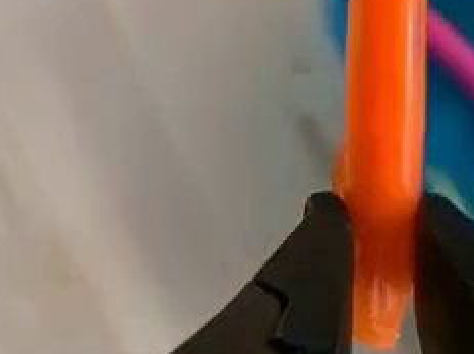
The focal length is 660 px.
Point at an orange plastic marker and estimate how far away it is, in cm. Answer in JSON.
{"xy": [381, 169], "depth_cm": 9.7}
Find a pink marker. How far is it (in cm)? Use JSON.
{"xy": [470, 68], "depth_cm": 24.7}
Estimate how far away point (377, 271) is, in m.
0.096
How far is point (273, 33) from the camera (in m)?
0.250
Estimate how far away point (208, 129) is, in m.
0.244
